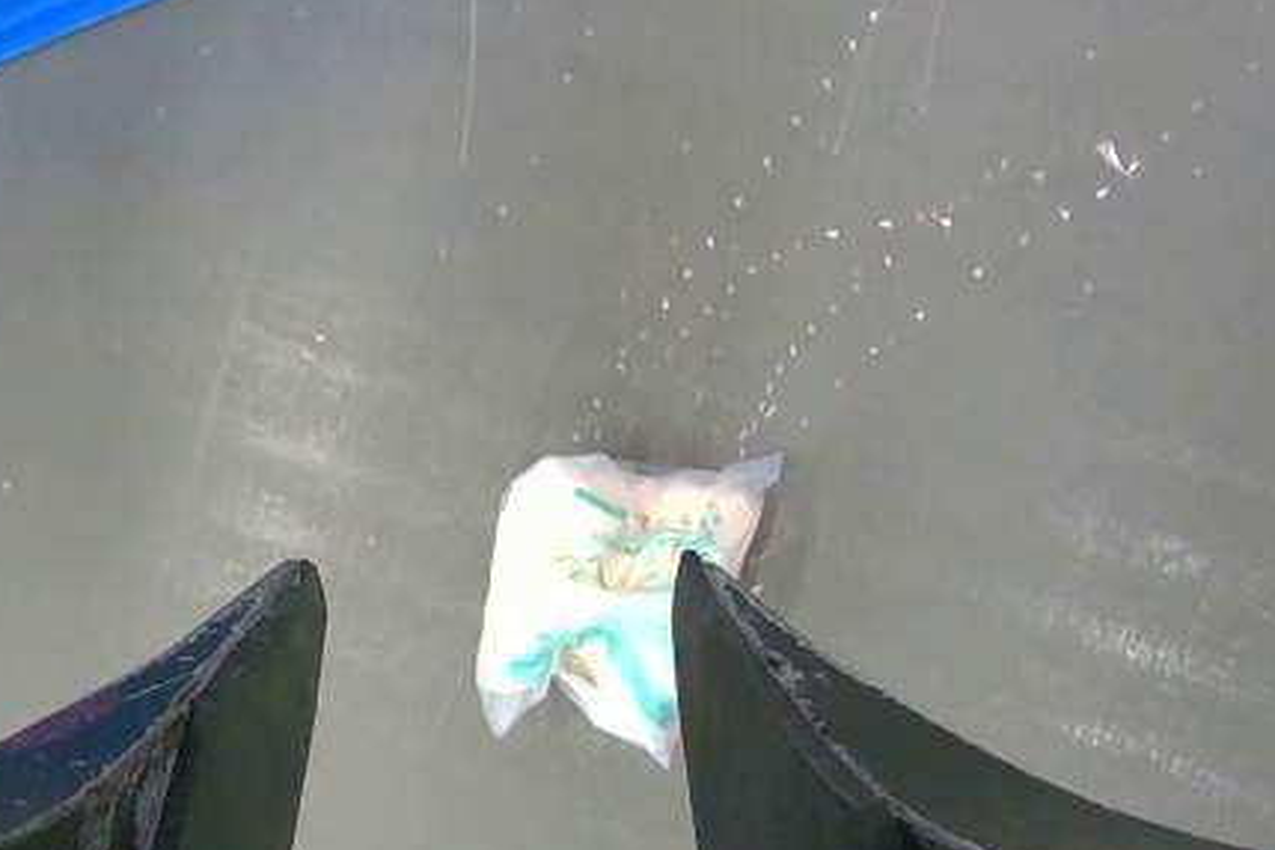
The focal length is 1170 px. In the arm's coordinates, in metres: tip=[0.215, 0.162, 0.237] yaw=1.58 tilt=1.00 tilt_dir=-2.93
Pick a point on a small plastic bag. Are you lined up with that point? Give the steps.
Small plastic bag: at (595, 527)
Spot straight below the gripper: (720, 557)
Error right in the picture ≈ -0.033 m
Error up in the picture ≈ 0.008 m
Picture right, in the arm's axes = (cos(yaw), sin(yaw)) = (cos(1.58), sin(1.58)) = (-0.009, 1.000)
Picture up, in the arm's axes = (-sin(yaw), cos(yaw)) = (-1.000, -0.009)
Move = error right * picture right + error up * picture up = -0.033 * (-0.009, 1.000) + 0.008 * (-1.000, -0.009) = (-0.008, -0.033) m
Goal = tip + move = (0.215, 0.162) + (-0.008, -0.033) = (0.207, 0.129) m
Length of the move = sqrt((-0.008)^2 + (-0.033)^2) = 0.034 m
Lined up (within 0.02 m)? 0.034 >= 0.02, so no
